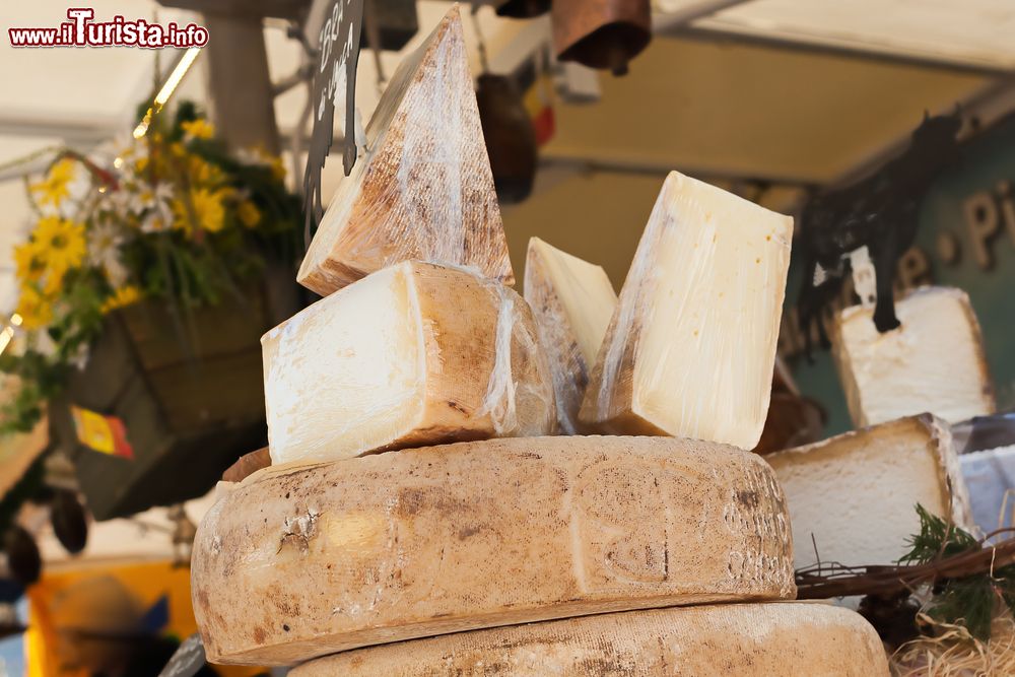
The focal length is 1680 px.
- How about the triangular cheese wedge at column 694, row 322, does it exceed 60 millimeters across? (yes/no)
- yes
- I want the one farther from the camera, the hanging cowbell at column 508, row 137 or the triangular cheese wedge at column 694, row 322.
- the hanging cowbell
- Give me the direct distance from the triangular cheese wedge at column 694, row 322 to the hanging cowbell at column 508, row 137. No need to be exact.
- around 68 centimeters
